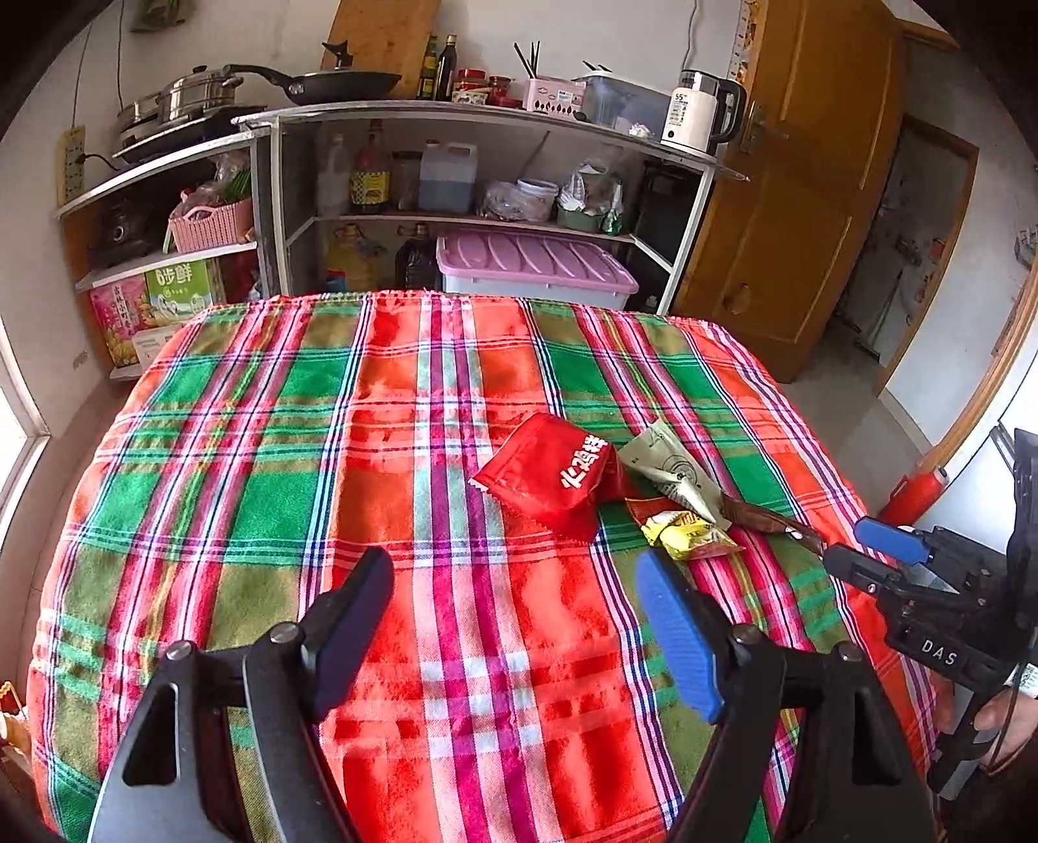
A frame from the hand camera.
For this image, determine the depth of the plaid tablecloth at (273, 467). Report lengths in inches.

~7.4 in.

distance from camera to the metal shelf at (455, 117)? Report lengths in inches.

~26.2 in.

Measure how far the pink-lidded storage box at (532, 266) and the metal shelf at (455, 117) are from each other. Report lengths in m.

~0.437 m.

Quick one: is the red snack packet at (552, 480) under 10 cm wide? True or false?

True.

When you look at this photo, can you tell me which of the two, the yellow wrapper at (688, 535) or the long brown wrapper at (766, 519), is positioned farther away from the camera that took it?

The long brown wrapper.

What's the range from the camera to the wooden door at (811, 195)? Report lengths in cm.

~82.5 cm.

